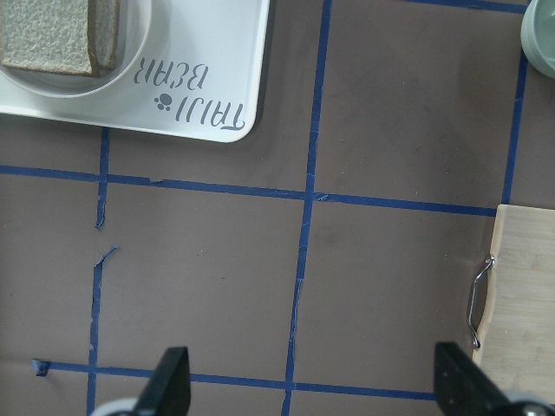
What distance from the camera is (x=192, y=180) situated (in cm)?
47.7

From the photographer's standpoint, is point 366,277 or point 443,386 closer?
point 443,386

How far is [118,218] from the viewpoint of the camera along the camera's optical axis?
0.478 m

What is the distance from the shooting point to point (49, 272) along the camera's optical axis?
0.483 meters

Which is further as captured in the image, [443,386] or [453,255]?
[453,255]

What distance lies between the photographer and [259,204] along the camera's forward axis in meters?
0.481

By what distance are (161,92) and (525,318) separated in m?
0.507

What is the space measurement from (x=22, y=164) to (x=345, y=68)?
0.394 metres

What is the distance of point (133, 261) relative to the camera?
0.483 meters

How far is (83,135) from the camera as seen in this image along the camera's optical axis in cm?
47.2

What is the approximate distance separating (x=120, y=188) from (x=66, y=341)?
20.1 centimetres

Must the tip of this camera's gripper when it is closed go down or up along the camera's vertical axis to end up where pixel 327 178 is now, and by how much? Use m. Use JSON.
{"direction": "up", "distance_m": 0.093}

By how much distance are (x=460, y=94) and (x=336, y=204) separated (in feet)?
0.631

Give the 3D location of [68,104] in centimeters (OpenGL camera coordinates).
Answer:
(-24.5, 12.1, -46.9)

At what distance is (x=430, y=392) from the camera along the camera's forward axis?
505mm

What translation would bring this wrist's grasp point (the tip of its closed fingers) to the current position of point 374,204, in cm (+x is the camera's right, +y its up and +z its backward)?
(10.2, 6.2, -32.2)

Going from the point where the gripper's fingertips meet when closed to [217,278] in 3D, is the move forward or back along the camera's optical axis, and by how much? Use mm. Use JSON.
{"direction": "forward", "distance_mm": 329}

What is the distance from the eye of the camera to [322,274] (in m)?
0.490

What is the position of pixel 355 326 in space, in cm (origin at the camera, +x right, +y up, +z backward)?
(9.3, -14.6, -49.7)

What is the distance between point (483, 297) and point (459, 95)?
245 mm

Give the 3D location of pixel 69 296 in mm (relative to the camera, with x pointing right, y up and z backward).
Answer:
(-253, -107, -487)

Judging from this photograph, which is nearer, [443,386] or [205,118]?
[443,386]

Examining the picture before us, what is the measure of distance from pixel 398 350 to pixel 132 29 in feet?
1.634

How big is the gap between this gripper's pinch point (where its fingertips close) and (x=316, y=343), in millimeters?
357

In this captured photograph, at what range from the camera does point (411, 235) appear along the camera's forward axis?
486 millimetres
